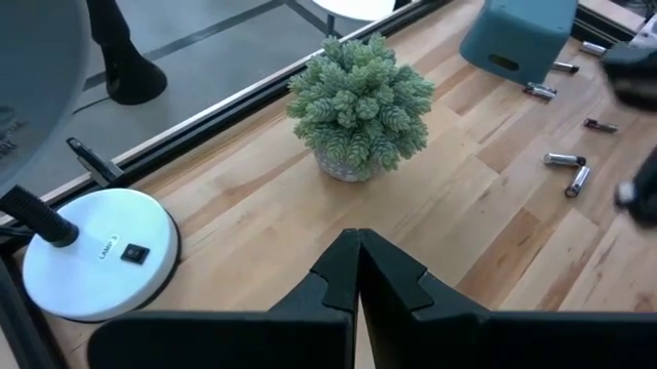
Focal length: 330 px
the point at (343,171) z distance from camera: 360 mm
the point at (85,263) camera distance: 294 mm
range to the point at (133,67): 1518 mm
z offset the point at (126,62) from the point at (67,196): 1152 mm
